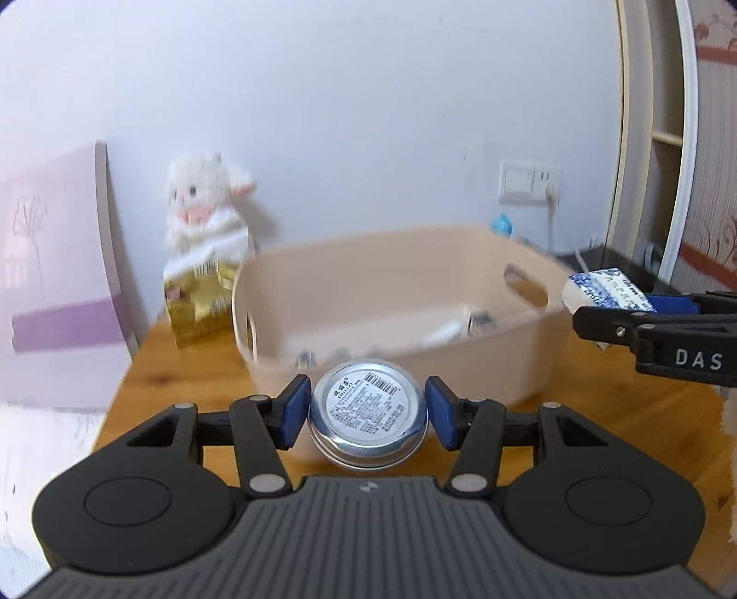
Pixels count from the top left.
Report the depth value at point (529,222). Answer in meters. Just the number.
0.71

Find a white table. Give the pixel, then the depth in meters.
No white table visible

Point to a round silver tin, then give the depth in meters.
(367,411), 0.13 meters

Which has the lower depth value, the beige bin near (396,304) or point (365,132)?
beige bin near (396,304)

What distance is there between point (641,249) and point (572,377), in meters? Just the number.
0.78

